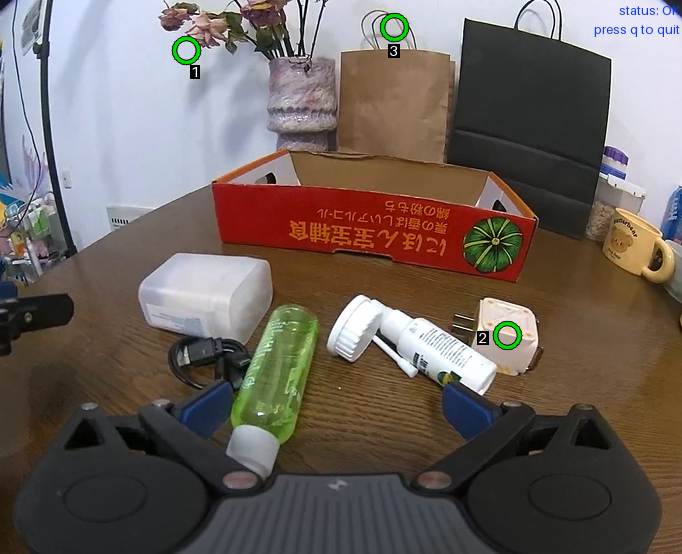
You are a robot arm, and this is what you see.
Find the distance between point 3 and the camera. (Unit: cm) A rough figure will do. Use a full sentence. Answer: The camera sees point 3 at a depth of 50 cm.
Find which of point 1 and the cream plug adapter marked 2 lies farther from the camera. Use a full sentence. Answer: As for point 1 and the cream plug adapter marked 2, the farther away is point 1.
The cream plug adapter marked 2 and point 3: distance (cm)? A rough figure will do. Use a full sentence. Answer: A string stretched from the cream plug adapter marked 2 to point 3 would measure 61 cm.
